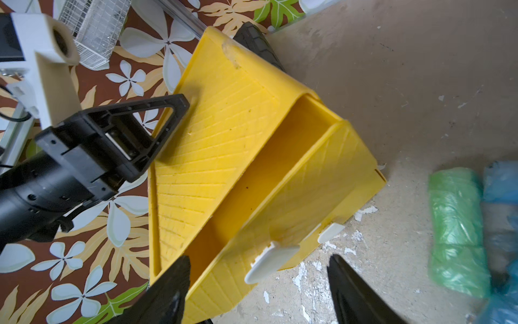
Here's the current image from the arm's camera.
[request] In this image, how far are the gripper's fingertips from the green roll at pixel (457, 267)?
[reply] 7.6 inches
